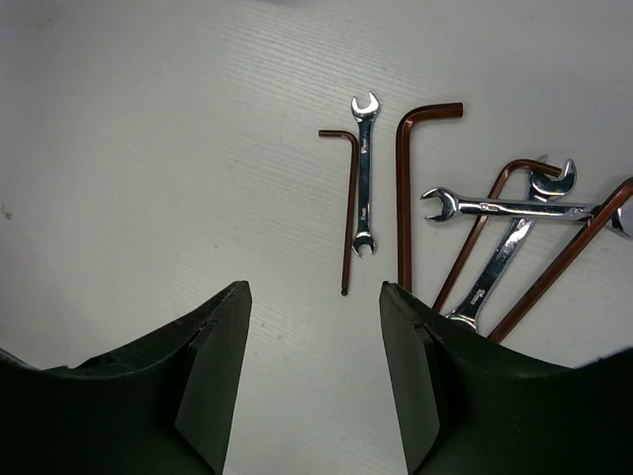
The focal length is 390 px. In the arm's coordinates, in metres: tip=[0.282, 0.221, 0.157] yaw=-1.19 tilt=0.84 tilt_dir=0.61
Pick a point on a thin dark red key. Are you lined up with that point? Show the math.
Thin dark red key: pixel (351, 208)
Spot straight below the gripper: (365, 253)
Offset right in the image ≈ -0.011 m
Offset up in the image ≈ 0.035 m
Image right, in the arm's axes = (cos(yaw), sin(yaw)) = (cos(-1.19), sin(-1.19)) = (0.372, -0.928)
Image up, in the arm's axes = (-sin(yaw), cos(yaw)) = (0.928, 0.372)
Move = offset right × image right + offset up × image up = -0.011 × (0.372, -0.928) + 0.035 × (0.928, 0.372) = (0.028, 0.023) m
Target = tip + move = (0.282, 0.221) + (0.028, 0.023) = (0.310, 0.244) m
Distance to move = √(0.028² + 0.023²) = 0.036 m
Lined up (within 0.02 m)? 0.036 ≥ 0.02, so no
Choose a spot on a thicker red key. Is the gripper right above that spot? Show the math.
Thicker red key: pixel (403, 198)
Spot straight below the gripper: (365, 253)
Offset right in the image ≈ 0.028 m
Offset up in the image ≈ 0.040 m
Image right, in the arm's axes = (cos(yaw), sin(yaw)) = (cos(-1.19), sin(-1.19)) = (0.372, -0.928)
Image up, in the arm's axes = (-sin(yaw), cos(yaw)) = (0.928, 0.372)
Move = offset right × image right + offset up × image up = 0.028 × (0.372, -0.928) + 0.040 × (0.928, 0.372) = (0.048, -0.011) m
Target = tip + move = (0.282, 0.221) + (0.048, -0.011) = (0.330, 0.210) m
Distance to move = √(0.048² + (-0.011)²) = 0.049 m
Lined up (within 0.02 m)? 0.049 ≥ 0.02, so no
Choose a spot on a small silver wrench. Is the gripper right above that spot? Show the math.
Small silver wrench: pixel (364, 172)
Spot straight below the gripper: (365, 253)
Offset right in the image ≈ -0.001 m
Offset up in the image ≈ 0.061 m
Image right, in the arm's axes = (cos(yaw), sin(yaw)) = (cos(-1.19), sin(-1.19)) = (0.372, -0.928)
Image up, in the arm's axes = (-sin(yaw), cos(yaw)) = (0.928, 0.372)
Move = offset right × image right + offset up × image up = -0.001 × (0.372, -0.928) + 0.061 × (0.928, 0.372) = (0.056, 0.024) m
Target = tip + move = (0.282, 0.221) + (0.056, 0.024) = (0.338, 0.245) m
Distance to move = √(0.056² + 0.024²) = 0.061 m
Lined up (within 0.02 m)? 0.061 ≥ 0.02, so no
